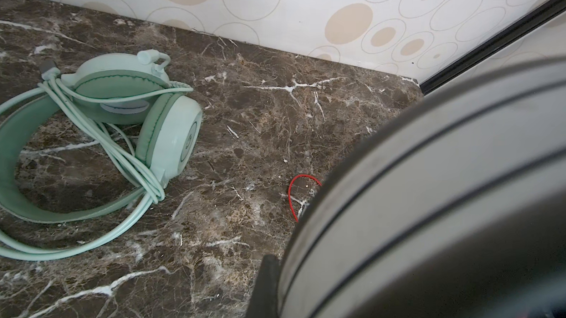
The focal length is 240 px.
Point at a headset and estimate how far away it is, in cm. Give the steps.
Location: (119, 89)
Endpoints: (21, 94), (136, 220)
Apparent span = √((136 - 21)² + (220 - 94)²) = 171 px
Physical span ≈ 17.6 cm
Distance = focal length × physical span / apparent span = 240 × 17.6 / 171 = 24.7 cm
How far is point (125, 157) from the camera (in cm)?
25.1
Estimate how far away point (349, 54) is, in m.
0.605
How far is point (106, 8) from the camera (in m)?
0.380
